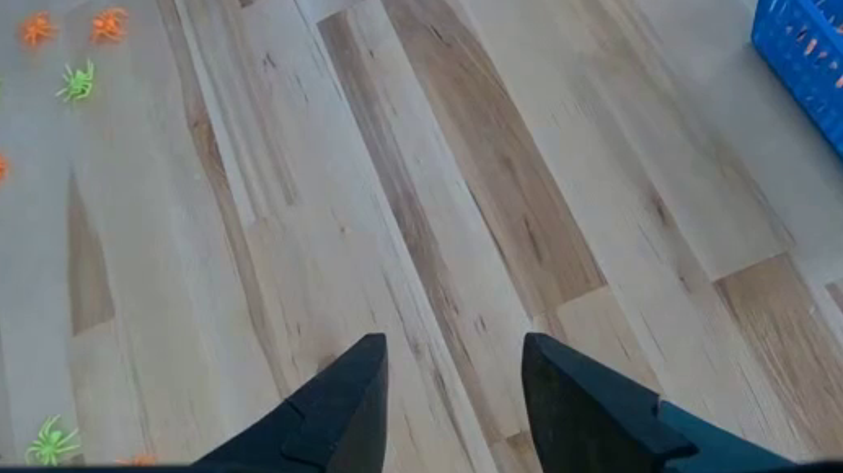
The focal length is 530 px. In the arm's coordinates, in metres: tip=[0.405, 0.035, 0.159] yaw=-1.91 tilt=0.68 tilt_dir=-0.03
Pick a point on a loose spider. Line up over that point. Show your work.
Loose spider: pixel (77, 82)
Where the gripper would land: (514, 394)
Offset right in the image ≈ -0.296 m
Offset up in the image ≈ 0.219 m
Image right, in the arm's axes = (cos(yaw), sin(yaw)) = (cos(-1.91), sin(-1.91)) = (-0.333, -0.943)
Image up, in the arm's axes = (-sin(yaw), cos(yaw)) = (0.943, -0.333)
Move = offset right · image right + offset up · image up = -0.296 · (-0.333, -0.943) + 0.219 · (0.943, -0.333) = (0.305, 0.206) m
Goal = tip + move = (0.405, 0.035) + (0.305, 0.206) = (0.710, 0.241) m
Length of the move = √(0.305² + 0.206²) = 0.368 m
Lined up before moving (within 0.02 m)? 0.368 ≥ 0.02, so no
